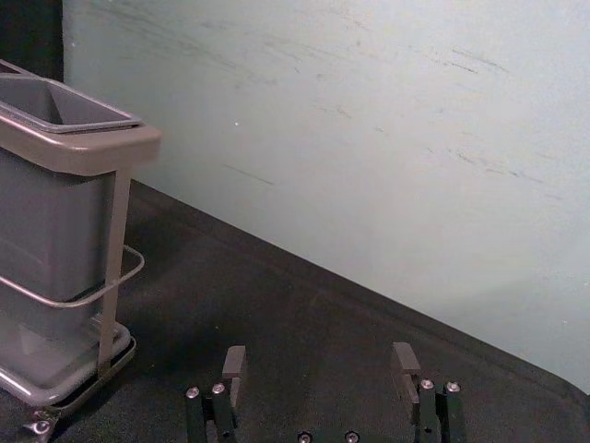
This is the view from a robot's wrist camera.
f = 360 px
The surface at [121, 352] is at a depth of 0.241 m.
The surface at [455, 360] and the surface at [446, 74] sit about 0.441 m from each other.
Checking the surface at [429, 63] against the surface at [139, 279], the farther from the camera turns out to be the surface at [429, 63].
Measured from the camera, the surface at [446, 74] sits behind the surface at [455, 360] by 0.217 m.
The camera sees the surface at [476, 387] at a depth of 0.335 m.
